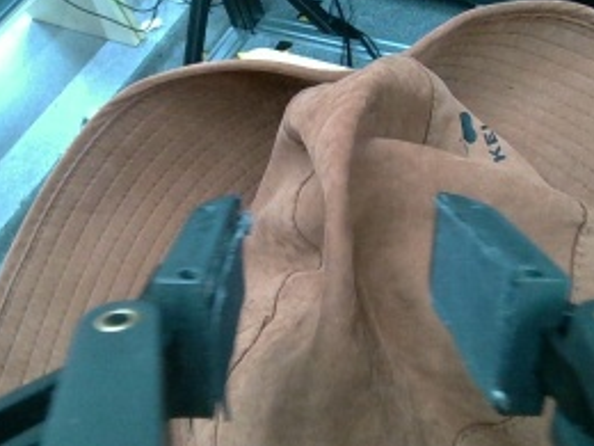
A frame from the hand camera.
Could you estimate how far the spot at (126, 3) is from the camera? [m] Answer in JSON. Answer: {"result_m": 1.50}
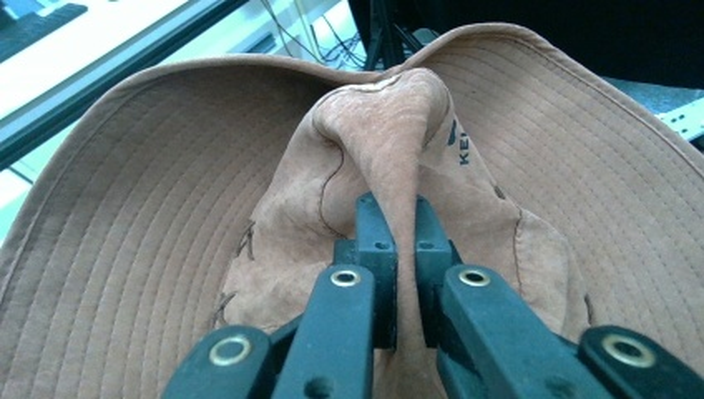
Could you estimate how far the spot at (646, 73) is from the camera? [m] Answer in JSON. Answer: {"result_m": 1.23}
